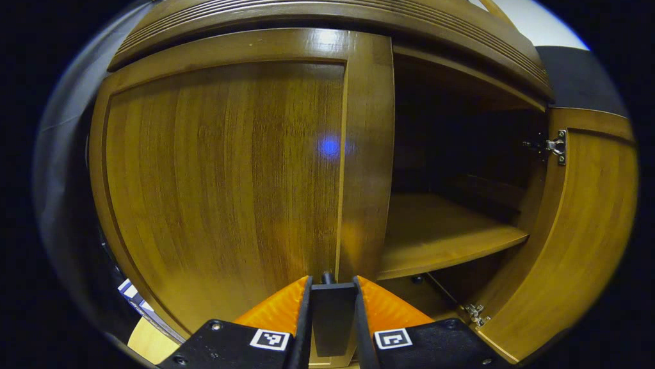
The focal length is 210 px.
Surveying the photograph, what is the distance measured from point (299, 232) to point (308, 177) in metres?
0.045

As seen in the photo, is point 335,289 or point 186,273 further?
point 186,273

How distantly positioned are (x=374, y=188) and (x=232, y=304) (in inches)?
7.07

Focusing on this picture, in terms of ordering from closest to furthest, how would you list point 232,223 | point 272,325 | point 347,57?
point 272,325, point 347,57, point 232,223

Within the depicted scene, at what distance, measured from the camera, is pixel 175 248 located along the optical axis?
0.131 metres

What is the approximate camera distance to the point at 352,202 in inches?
5.03

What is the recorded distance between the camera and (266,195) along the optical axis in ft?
0.421

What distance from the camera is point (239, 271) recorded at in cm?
14.2

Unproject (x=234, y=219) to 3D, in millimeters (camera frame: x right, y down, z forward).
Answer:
(-65, 28, 131)

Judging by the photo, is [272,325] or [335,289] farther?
[335,289]

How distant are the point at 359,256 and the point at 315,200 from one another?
2.24 inches

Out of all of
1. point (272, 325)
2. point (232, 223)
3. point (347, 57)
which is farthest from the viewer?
point (232, 223)

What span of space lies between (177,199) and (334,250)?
0.127 m

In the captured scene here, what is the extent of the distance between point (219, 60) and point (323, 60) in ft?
0.229

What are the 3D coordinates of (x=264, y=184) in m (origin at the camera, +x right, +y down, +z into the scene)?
(-0.040, 0.000, 0.126)

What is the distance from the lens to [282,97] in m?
0.115

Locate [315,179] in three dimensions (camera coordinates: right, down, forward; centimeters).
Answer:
(-0.7, -0.4, 12.7)

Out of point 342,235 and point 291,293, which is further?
point 342,235

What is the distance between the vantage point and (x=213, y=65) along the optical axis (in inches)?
3.89

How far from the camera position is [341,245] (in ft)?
0.440

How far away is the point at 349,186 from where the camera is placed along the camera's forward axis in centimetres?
12.5

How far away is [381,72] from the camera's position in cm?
10.8

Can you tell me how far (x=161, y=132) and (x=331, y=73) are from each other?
5.01 inches
